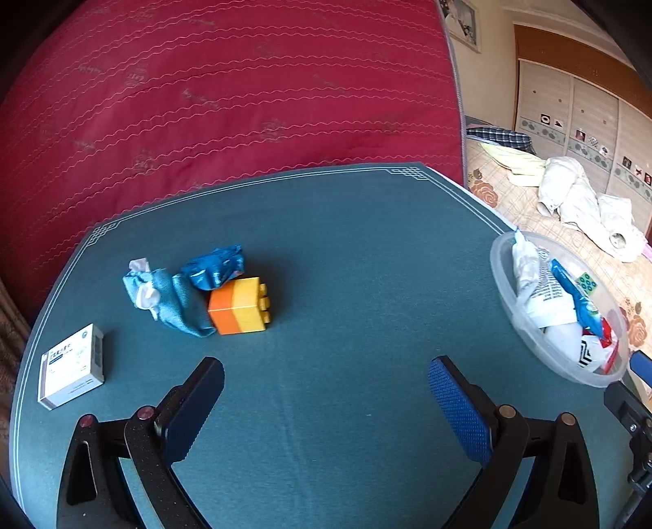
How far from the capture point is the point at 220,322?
0.597 ft

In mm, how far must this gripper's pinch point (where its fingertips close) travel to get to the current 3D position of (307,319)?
78

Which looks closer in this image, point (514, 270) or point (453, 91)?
point (514, 270)

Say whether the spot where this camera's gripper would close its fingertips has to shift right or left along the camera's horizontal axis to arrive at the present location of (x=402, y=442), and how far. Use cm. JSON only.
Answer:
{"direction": "right", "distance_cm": 4.8}

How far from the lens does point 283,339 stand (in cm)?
19.2

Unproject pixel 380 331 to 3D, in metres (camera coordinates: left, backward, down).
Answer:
(-0.043, -0.197, 0.036)

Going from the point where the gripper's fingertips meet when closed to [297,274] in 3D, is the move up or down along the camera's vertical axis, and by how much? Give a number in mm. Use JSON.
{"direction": "up", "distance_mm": 47}

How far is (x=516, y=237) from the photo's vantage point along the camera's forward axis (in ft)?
0.781

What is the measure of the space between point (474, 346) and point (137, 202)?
2.251 feet

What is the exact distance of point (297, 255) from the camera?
267mm

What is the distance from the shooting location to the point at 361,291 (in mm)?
228

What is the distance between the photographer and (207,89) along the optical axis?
0.386 meters

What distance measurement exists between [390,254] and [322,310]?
0.108 metres

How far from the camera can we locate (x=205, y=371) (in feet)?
0.301

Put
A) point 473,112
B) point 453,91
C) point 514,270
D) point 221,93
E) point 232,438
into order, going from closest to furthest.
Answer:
1. point 232,438
2. point 514,270
3. point 221,93
4. point 453,91
5. point 473,112

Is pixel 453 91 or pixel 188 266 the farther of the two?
pixel 453 91

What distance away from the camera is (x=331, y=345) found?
0.618 ft

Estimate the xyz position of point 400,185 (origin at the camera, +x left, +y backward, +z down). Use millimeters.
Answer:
(-129, -409, -181)

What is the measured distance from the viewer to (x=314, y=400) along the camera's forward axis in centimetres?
15.7

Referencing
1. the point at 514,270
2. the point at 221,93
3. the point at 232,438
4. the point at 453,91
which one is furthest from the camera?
the point at 453,91

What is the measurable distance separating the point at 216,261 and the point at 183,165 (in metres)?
0.450

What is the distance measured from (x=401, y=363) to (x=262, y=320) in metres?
0.109

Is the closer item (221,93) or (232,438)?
(232,438)

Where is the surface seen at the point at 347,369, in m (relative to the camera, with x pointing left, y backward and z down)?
(-0.014, -0.174, 0.059)

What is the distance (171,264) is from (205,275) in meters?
0.135

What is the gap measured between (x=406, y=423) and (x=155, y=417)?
0.144 m

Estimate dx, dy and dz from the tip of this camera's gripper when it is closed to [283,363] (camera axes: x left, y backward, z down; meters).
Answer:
(0.032, -0.047, 0.022)
